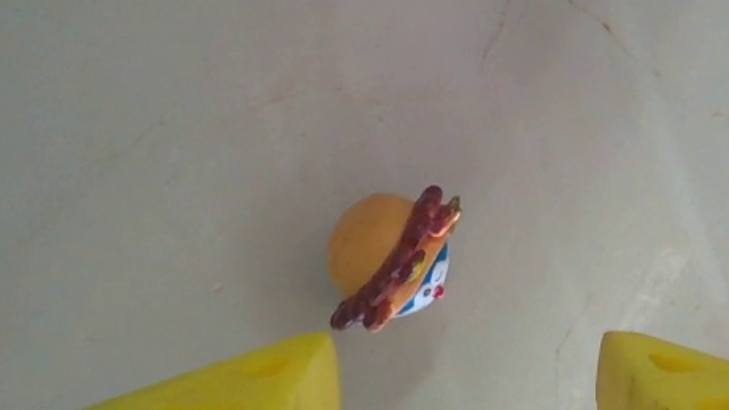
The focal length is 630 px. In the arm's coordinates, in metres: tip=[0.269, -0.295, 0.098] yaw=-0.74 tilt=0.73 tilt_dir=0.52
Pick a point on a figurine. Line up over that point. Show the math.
Figurine: pixel (388, 253)
Spot straight below the gripper: (392, 331)
Offset right in the image ≈ -0.007 m
Offset up in the image ≈ 0.019 m
Image right, in the arm's axes = (cos(yaw), sin(yaw)) = (cos(-0.74), sin(-0.74)) = (0.738, -0.674)
Image up, in the arm's axes = (-sin(yaw), cos(yaw)) = (0.674, 0.738)
Move = offset right × image right + offset up × image up = -0.007 × (0.738, -0.674) + 0.019 × (0.674, 0.738) = (0.008, 0.019) m
Target = tip + move = (0.269, -0.295) + (0.008, 0.019) = (0.277, -0.276) m
Distance to move = √(0.008² + 0.019²) = 0.021 m
Lined up to begin with (within 0.02 m)? 0.021 ≥ 0.02, so no
